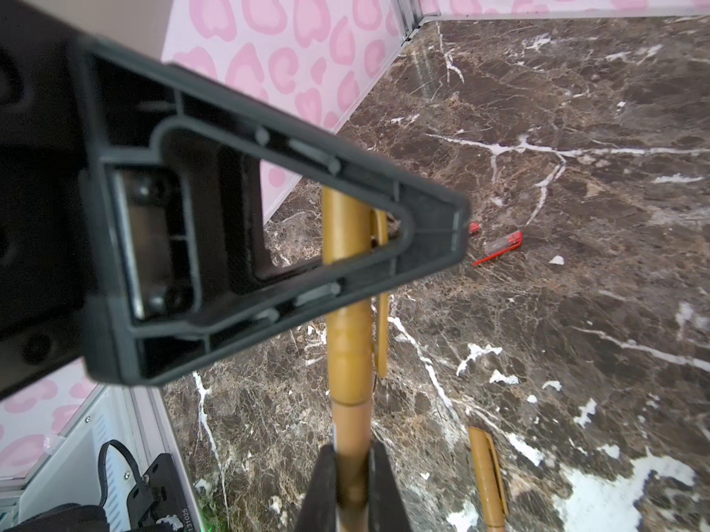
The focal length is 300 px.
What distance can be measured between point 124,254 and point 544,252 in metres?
0.313

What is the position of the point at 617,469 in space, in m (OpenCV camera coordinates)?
(0.176, 0.128, 0.203)

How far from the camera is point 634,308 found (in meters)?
0.235

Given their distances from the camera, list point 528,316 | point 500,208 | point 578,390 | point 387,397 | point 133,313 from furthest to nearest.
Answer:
point 500,208
point 387,397
point 528,316
point 578,390
point 133,313

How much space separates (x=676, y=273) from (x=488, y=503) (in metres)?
0.215

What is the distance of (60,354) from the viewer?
6.6 centimetres

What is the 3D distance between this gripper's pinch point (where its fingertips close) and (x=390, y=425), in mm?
204

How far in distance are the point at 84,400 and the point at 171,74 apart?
660 millimetres

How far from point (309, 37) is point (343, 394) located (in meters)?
0.559

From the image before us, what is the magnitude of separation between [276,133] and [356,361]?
0.058m

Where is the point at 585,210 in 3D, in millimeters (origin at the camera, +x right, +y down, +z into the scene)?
(212, -48, 280)

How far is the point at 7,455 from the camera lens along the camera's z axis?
0.446 meters

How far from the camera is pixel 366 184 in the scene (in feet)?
0.225

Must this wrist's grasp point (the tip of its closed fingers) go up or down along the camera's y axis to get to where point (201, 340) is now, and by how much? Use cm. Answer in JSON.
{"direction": "up", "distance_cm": 3.4}

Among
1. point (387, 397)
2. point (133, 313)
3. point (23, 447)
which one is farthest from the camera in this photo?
point (23, 447)

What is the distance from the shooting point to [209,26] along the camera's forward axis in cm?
40.0

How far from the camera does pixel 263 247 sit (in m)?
0.102

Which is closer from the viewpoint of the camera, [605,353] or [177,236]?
[177,236]

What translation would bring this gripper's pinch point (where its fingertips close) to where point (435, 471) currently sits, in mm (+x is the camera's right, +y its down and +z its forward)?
(69, 108, 153)

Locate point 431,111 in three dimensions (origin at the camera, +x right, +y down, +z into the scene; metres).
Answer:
(0.107, -0.202, 0.421)

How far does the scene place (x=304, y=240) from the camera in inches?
16.80

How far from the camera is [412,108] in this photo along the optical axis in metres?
0.442

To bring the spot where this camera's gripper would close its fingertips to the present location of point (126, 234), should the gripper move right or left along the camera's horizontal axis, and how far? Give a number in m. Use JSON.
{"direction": "left", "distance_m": 0.043}

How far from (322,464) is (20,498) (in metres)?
0.719

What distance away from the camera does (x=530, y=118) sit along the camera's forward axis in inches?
13.62

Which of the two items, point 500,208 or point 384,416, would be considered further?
point 500,208

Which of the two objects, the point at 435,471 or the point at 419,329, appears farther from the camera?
the point at 419,329
